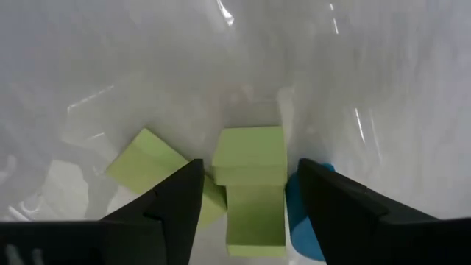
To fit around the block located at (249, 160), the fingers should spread 3.0 centimetres.
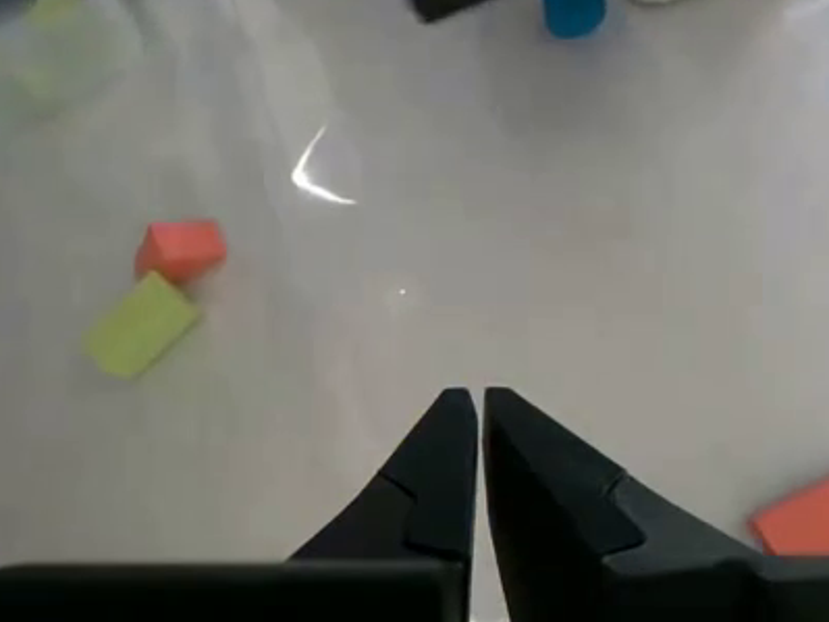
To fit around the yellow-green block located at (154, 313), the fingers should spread 3.8 centimetres.
